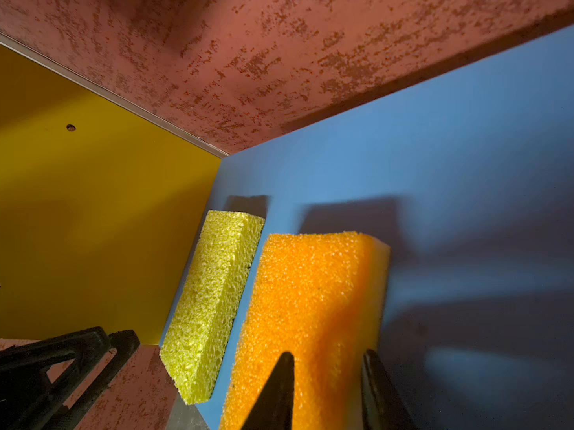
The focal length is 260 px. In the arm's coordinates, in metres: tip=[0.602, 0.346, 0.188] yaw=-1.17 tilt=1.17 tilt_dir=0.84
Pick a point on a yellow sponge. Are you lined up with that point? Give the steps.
Yellow sponge: pixel (193, 349)
Where the gripper would land if it went straight down: (324, 368)
Error right in the image ≈ -0.129 m
Error up in the image ≈ 0.014 m
Image right, in the arm's axes = (cos(yaw), sin(yaw)) = (cos(-1.17), sin(-1.17)) = (0.390, -0.921)
Image up, in the arm's axes = (-sin(yaw), cos(yaw)) = (0.921, 0.390)
Move = error right * image right + error up * image up = -0.129 * (0.390, -0.921) + 0.014 * (0.921, 0.390) = (-0.037, 0.124) m
Goal = tip + move = (0.602, 0.346) + (-0.037, 0.124) = (0.565, 0.470) m
Distance to move = sqrt((-0.037)^2 + 0.124^2) = 0.129 m
Lined up (within 0.02 m)? 0.129 >= 0.02, so no
